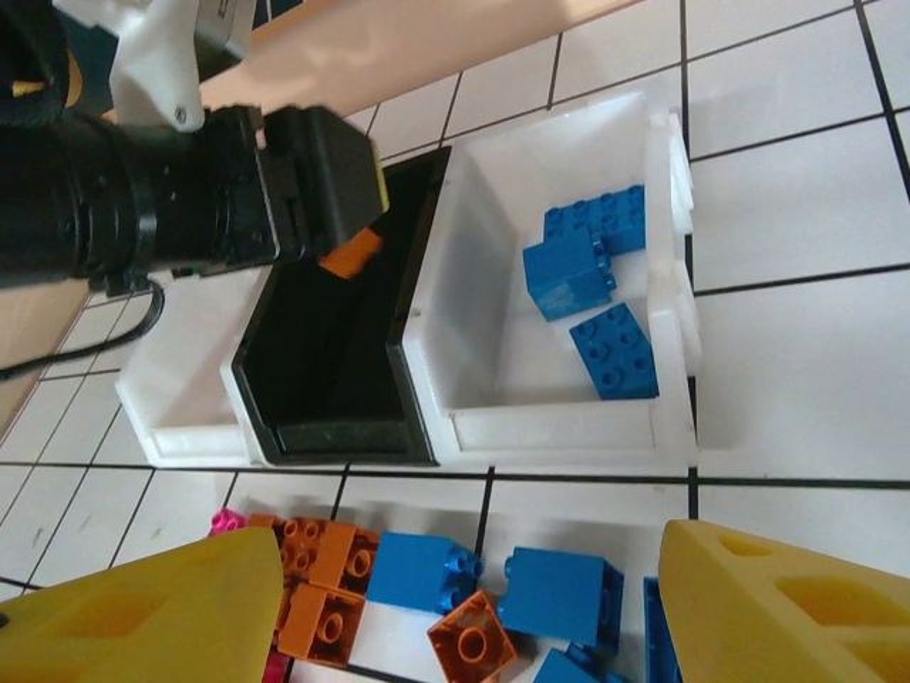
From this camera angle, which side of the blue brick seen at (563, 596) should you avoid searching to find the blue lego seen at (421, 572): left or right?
Right
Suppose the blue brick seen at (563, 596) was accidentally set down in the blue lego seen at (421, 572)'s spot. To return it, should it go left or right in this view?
Right
